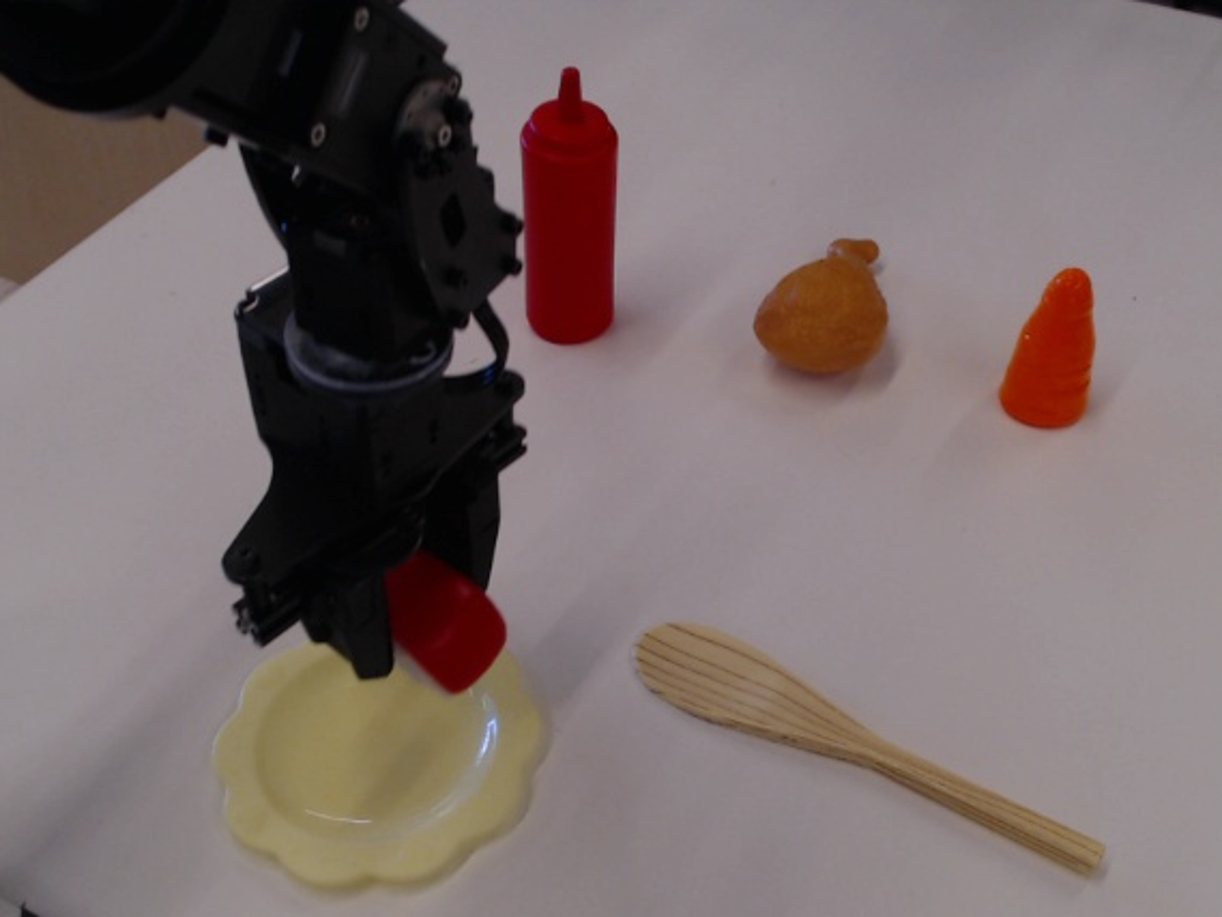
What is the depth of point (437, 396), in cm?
33.2
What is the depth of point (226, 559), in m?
0.323
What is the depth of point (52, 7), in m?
0.179
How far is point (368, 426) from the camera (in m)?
0.316
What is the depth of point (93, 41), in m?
0.185
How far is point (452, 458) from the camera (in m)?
0.354
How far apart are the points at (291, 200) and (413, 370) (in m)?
0.047
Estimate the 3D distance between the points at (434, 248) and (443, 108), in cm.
3.0
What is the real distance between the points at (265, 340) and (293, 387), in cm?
1.3
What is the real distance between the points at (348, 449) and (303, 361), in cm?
2.8
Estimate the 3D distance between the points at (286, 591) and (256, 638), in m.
0.014
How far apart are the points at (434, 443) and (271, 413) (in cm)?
4.3
